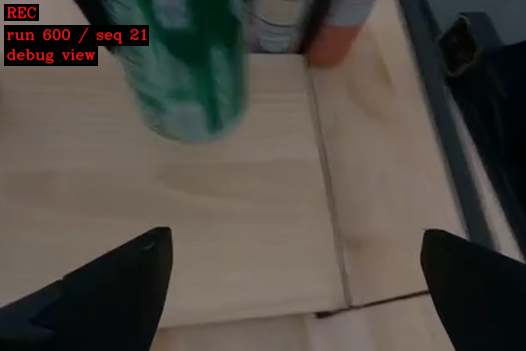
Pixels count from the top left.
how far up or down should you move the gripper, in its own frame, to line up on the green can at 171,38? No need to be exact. 51mm up
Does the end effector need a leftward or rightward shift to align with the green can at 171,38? Left
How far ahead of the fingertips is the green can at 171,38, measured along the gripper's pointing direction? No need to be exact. 100mm
